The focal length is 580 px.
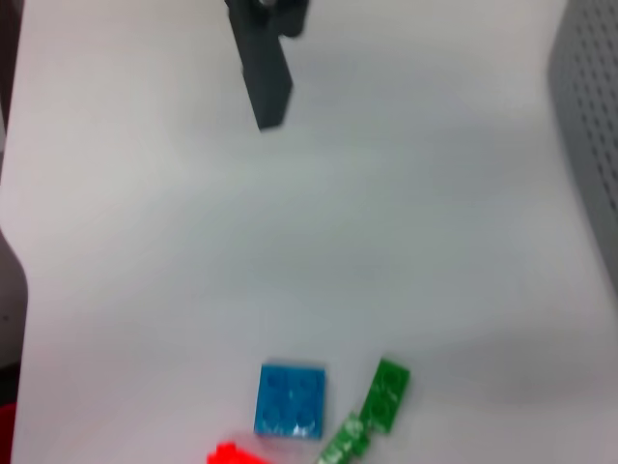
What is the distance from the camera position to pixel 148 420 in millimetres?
285

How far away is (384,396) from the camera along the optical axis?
27.4 centimetres

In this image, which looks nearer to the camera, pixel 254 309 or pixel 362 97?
pixel 254 309

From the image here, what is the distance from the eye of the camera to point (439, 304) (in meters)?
0.302

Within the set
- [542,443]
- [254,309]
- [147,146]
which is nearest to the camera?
[542,443]

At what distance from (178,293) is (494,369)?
16.6cm

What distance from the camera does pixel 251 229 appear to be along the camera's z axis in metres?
0.328

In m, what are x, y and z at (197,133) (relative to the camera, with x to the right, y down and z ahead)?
(-0.072, -0.062, 0.360)

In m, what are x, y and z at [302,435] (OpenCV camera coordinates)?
(-0.005, 0.092, 0.269)

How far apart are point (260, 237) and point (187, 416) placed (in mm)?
101

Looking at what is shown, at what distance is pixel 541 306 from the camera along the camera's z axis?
298 mm

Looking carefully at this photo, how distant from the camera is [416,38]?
38.3cm

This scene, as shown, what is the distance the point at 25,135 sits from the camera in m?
0.368

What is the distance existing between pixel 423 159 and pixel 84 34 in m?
0.247

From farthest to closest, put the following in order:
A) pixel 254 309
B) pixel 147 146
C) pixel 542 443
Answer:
pixel 147 146, pixel 254 309, pixel 542 443

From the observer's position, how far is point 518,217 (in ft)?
1.052

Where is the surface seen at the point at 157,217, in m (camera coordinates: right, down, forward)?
(-0.090, -0.010, 0.336)

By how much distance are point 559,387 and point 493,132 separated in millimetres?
148

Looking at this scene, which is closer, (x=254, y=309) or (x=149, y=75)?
(x=254, y=309)

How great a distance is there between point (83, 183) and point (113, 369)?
117 mm

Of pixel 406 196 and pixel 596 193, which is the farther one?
pixel 406 196

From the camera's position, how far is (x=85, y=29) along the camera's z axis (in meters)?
0.405

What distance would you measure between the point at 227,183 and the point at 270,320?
89 mm
